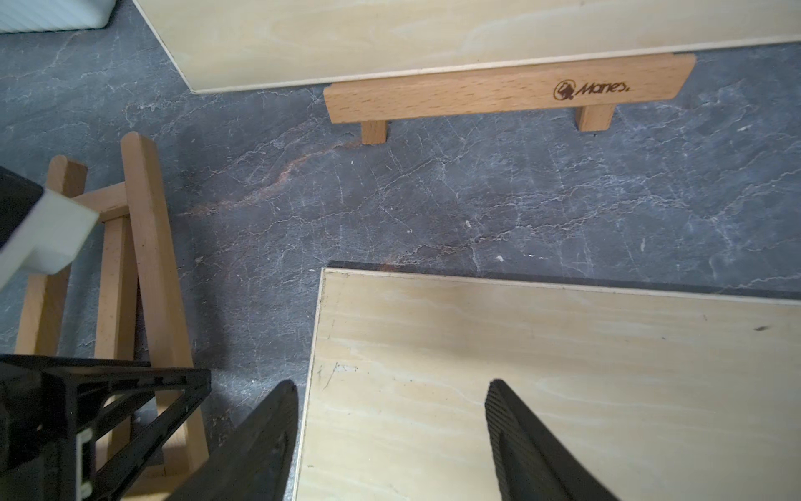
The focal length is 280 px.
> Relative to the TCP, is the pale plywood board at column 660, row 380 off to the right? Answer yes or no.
Yes.
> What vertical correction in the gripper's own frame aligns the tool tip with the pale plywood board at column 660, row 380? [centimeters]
5.0 down
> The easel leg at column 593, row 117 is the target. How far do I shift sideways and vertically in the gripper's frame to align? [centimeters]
14.1 right; 7.4 up
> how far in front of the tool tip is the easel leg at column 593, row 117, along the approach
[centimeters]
15.5
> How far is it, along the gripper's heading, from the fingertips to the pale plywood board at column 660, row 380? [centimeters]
5.0
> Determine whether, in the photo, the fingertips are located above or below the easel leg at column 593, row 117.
Below.
